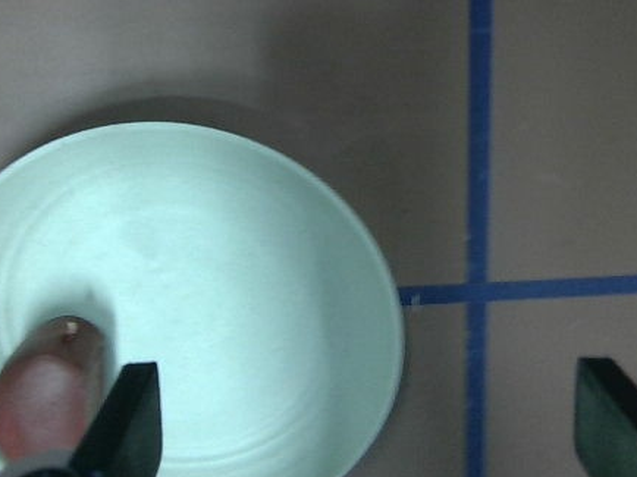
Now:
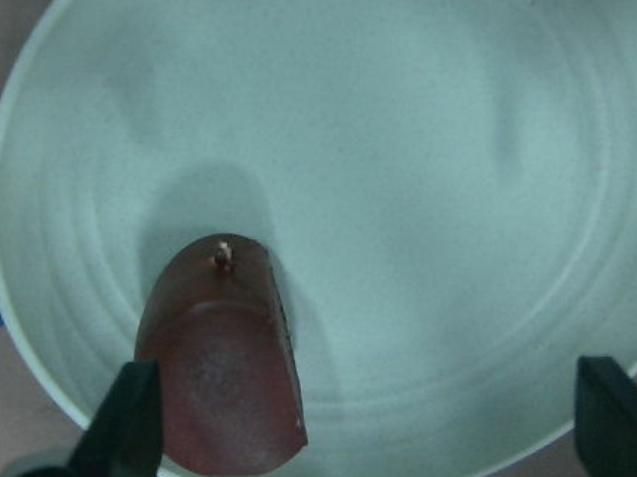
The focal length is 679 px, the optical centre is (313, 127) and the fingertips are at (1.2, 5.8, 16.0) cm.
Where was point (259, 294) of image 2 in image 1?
[80, 360]
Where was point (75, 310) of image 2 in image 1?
out of view
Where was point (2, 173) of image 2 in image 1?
out of view
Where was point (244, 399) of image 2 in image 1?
[51, 422]
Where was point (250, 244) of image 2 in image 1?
[91, 329]
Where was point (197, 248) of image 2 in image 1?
[58, 321]
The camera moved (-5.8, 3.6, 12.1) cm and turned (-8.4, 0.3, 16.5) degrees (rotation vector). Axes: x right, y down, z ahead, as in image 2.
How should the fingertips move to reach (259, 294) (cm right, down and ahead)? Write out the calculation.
In image 1: (80, 360)
Lens distortion: small
Corrected for the turn = (80, 360) rotated by (8.4, -0.3, -16.5) degrees = (145, 309)
Parallax in x = 145 - 259 = -114 px
Pixels from centre = 145 - 313 = -168 px
Depth = (focal length · move right - pixels from centre · move ahead) / parallax = (679 · (-5.8) - (-168) · 12.1) / (-114) = (-3938.2 - (-2032.8)) / (-114) = -1905.4 / (-114) = 16.7 cm
Right of the camera = (x - centre x) · depth / focal length = (259 - 313) · 16.7 / 679 = -1.3 cm
Down from the camera = (y - centre y) · depth / focal length = (294 - 127) · 16.7 / 679 = 4.1 cm
Offset = (right, down, depth) - fingertips = (-1.3, 4.1, 16.7) - (1.2, 5.8, 16.0) = (-2.5, -1.7, 0.7) cm
Between the fingers? maybe
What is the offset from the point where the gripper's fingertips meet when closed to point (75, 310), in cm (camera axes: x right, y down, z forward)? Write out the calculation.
In image 1: out of view, so can't triangulate
Depth ≈ 18.6 cm
Right of the camera = (x - centre x) · depth / focal length = (75 - 313) · 18.6 / 679 = -6.5 cm
Down from the camera = (y - centre y) · depth / focal length = (310 - 127) · 18.6 / 679 = 5.0 cm
Offset = (right, down, depth) - fingertips = (-6.5, 5.0, 18.6) - (1.2, 5.8, 16.0) = (-7.7, -0.8, 2.6) cm
Between the fingers? no
